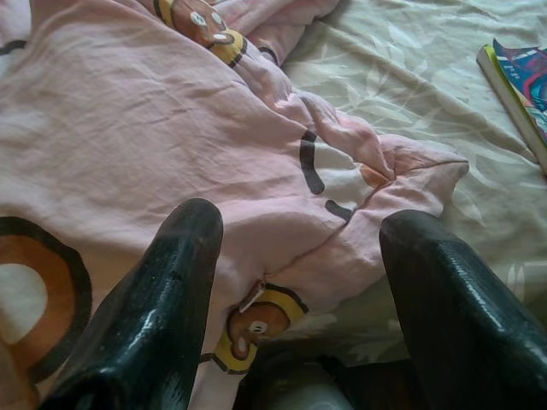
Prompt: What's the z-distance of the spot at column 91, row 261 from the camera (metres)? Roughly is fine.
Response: 0.18

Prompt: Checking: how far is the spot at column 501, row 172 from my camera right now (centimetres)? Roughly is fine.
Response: 27

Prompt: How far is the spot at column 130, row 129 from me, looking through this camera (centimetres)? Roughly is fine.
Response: 20

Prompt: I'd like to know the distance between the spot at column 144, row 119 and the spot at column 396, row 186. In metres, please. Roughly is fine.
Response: 0.17

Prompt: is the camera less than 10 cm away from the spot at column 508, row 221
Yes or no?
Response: no

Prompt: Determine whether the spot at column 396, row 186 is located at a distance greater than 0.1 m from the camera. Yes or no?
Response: yes

